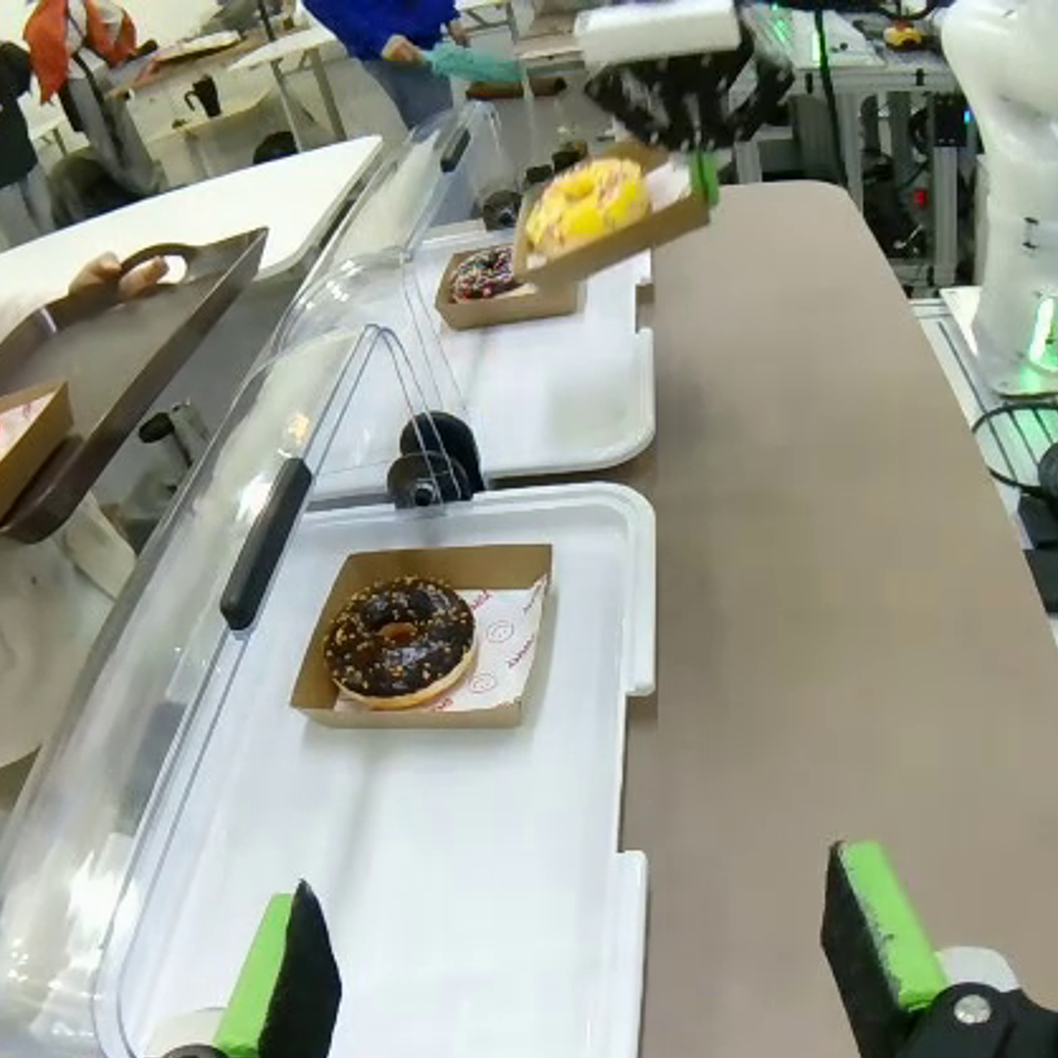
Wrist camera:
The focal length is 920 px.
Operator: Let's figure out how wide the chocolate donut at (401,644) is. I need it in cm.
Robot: About 9.2 centimeters
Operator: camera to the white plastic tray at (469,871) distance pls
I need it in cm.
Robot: About 45.9 centimeters
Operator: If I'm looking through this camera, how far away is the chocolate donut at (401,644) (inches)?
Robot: About 21.4 inches
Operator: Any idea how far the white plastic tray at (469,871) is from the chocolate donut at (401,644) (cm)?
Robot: About 14.9 centimeters
